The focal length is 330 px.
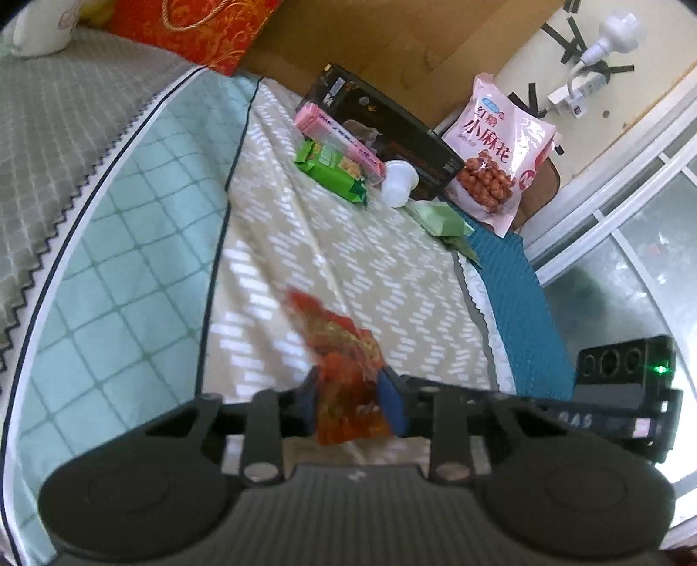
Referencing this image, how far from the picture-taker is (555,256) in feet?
2.36

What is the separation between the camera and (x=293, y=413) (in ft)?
0.30

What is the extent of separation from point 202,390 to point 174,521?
91 mm

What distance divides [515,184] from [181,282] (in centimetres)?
53.5

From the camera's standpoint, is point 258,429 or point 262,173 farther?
point 262,173

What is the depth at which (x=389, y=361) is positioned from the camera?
210mm

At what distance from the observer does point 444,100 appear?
0.49m

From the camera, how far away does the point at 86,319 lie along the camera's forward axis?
0.10 meters

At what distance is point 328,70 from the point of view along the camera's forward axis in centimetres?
33.3

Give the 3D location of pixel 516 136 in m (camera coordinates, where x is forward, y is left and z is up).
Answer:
(0.468, -0.280, 0.283)

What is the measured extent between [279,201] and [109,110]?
15.8 centimetres

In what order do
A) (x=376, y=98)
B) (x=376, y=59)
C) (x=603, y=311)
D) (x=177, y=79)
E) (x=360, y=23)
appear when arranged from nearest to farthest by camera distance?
(x=177, y=79), (x=376, y=98), (x=360, y=23), (x=376, y=59), (x=603, y=311)

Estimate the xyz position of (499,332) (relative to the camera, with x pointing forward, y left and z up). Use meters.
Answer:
(0.350, -0.166, -0.041)

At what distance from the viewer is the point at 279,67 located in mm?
406

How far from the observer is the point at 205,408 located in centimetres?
8.1

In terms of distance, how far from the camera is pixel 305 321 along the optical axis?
17.2 centimetres

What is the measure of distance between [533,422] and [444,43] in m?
0.56

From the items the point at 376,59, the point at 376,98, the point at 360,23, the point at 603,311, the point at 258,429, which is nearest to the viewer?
the point at 258,429

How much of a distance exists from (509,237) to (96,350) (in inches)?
27.17

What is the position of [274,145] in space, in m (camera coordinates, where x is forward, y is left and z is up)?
(0.270, 0.076, 0.141)

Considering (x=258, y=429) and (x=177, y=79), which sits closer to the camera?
(x=258, y=429)

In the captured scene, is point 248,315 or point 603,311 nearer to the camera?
point 248,315

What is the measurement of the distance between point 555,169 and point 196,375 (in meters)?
0.83
